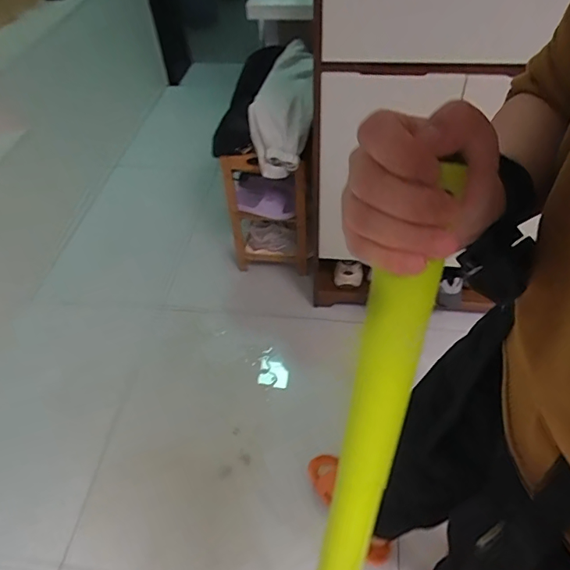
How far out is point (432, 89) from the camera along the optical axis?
3.616ft

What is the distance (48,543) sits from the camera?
1124 millimetres

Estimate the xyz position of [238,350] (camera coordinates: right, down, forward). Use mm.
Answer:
(-144, 202, 1435)

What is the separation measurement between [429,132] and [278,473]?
45.84 inches

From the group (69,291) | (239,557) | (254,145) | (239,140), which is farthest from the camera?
(69,291)

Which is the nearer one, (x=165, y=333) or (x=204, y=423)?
(x=204, y=423)

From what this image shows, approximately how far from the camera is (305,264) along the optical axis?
158.3 cm

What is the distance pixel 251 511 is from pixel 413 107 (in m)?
1.085

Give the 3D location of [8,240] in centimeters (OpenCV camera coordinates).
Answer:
(-87.5, -13.9, 146.4)

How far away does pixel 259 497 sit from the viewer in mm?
1198

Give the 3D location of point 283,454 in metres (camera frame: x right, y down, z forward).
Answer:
(-0.003, 0.461, 1.258)

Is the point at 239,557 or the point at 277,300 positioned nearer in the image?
the point at 239,557

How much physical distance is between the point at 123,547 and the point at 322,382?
0.647 m

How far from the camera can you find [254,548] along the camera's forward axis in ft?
3.660

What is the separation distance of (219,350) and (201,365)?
0.075 m

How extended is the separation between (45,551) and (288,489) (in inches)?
23.76

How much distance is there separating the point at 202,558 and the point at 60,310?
1028 mm

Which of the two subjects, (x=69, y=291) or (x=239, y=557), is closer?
(x=239, y=557)

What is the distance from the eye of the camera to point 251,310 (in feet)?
5.008

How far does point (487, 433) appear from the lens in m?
0.480

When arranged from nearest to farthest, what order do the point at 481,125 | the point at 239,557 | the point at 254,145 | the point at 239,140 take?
the point at 481,125 < the point at 239,557 < the point at 254,145 < the point at 239,140

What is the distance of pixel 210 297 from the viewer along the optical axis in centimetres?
157.3

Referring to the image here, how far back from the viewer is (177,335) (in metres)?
1.526
